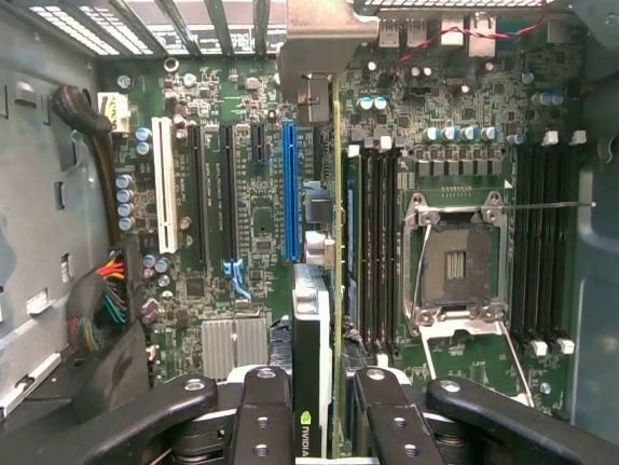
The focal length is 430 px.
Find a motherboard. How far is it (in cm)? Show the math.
Pixel: (457, 140)
Edge pixels: (120, 226), (574, 221)
Size in the image = sqrt((574 - 120)**2 + (226 - 221)**2) = 454 px
Actual size ~ 31.6 cm
Depth = focal length * actual size / size in the image = 430 * 31.6 / 454 = 29.9 cm
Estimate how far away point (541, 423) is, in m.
0.086
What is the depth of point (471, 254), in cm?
30.1
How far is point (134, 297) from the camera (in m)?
0.270
